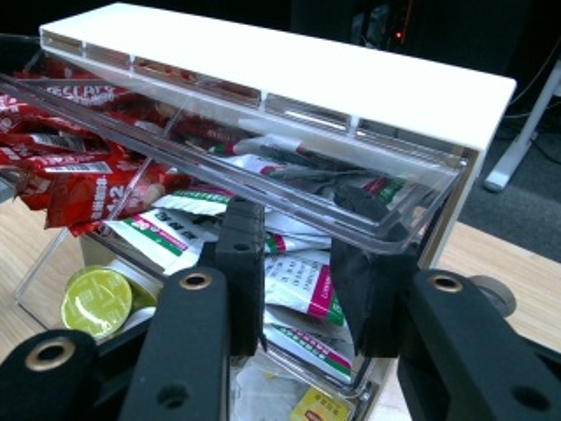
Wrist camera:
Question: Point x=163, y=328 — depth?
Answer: 60 millimetres

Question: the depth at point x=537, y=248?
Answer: 1221 millimetres

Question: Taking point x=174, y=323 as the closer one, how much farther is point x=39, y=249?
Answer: 371 millimetres

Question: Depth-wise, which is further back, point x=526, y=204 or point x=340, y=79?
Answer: Point x=526, y=204

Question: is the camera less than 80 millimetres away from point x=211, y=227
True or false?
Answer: False

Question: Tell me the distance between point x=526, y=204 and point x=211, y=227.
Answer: 1486 millimetres

